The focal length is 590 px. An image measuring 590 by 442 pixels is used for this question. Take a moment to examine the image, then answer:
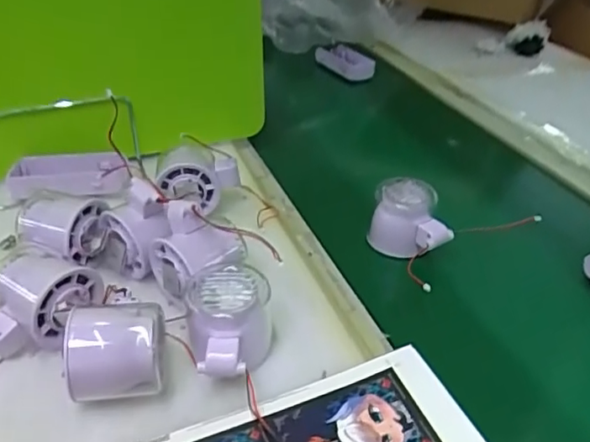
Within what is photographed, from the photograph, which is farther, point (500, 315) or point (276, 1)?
point (276, 1)

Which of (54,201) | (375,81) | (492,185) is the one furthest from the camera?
(492,185)

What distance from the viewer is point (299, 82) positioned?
1.021 m

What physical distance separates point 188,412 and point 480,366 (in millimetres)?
369

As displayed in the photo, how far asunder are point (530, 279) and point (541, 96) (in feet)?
1.829

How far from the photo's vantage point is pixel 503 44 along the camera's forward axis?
1.021 m

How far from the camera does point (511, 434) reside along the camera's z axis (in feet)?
2.144

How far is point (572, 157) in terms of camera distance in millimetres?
686

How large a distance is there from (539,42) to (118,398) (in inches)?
37.82

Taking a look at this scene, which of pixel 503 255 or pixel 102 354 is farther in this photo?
pixel 503 255

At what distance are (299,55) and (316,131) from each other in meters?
0.141

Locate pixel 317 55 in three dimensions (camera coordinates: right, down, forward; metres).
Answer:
(0.040, -0.296, 1.048)

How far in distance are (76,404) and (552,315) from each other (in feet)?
1.438

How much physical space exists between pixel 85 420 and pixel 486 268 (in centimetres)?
36.7

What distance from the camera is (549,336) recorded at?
0.583m

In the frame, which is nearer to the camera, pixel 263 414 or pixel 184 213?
pixel 263 414

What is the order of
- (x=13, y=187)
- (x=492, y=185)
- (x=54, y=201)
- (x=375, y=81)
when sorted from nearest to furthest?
(x=54, y=201), (x=13, y=187), (x=375, y=81), (x=492, y=185)

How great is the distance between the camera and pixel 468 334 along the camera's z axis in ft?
1.972

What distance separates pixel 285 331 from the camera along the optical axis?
1.409 ft

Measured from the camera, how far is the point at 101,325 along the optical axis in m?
0.367

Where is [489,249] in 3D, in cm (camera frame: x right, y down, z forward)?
(17.7, 2.6, 53.3)

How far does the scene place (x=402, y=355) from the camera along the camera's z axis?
0.399 m

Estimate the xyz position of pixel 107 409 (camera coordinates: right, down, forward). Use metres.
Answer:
(-0.118, 0.119, 0.371)
